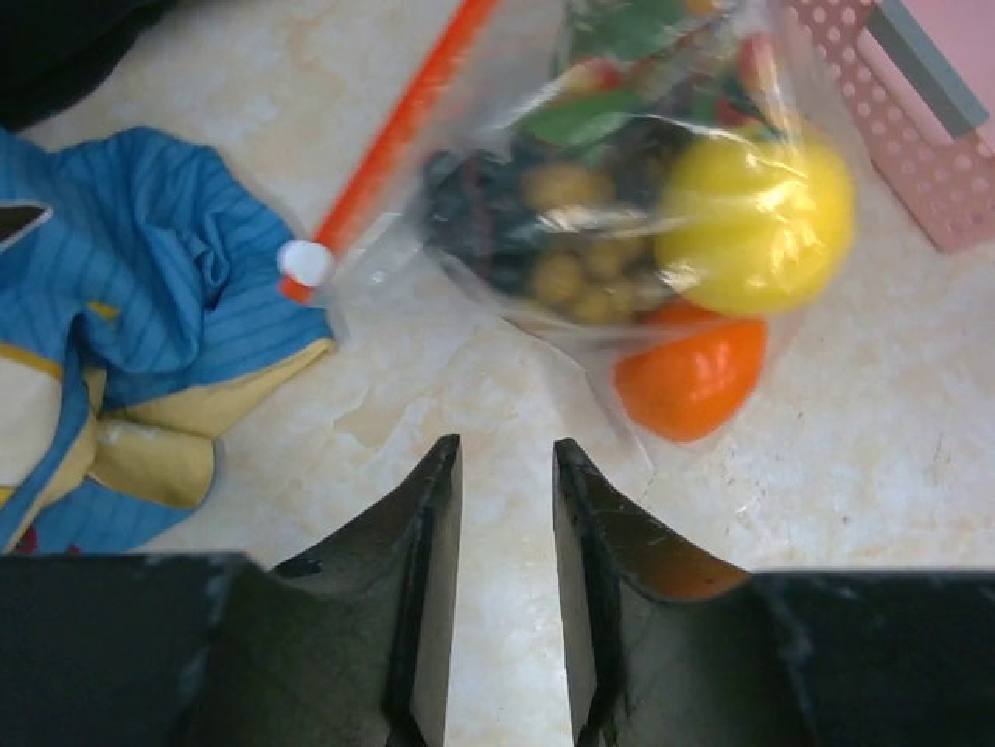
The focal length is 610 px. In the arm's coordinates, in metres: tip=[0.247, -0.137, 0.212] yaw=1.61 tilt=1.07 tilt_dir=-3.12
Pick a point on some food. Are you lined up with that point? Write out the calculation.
Food: pixel (681, 388)
Going straight down, the gripper lands at: (504, 479)
Offset right in the picture ≈ 0.081 m
Offset up in the picture ≈ 0.039 m
Picture right, in the arm's axes = (cos(yaw), sin(yaw)) = (cos(1.61), sin(1.61)) = (-0.039, 0.999)
Picture up, in the arm's axes = (-sin(yaw), cos(yaw)) = (-0.999, -0.039)
Move = offset right × picture right + offset up × picture up = 0.081 × (-0.039, 0.999) + 0.039 × (-0.999, -0.039) = (-0.042, 0.079) m
Target = tip + move = (0.247, -0.137) + (-0.042, 0.079) = (0.205, -0.058) m
Length of the move = √((-0.042)² + 0.079²) = 0.089 m
Lined up (within 0.02 m)? 0.089 ≥ 0.02, so no
